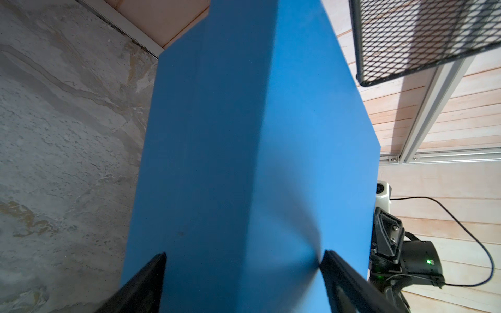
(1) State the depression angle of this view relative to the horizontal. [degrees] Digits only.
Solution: 35
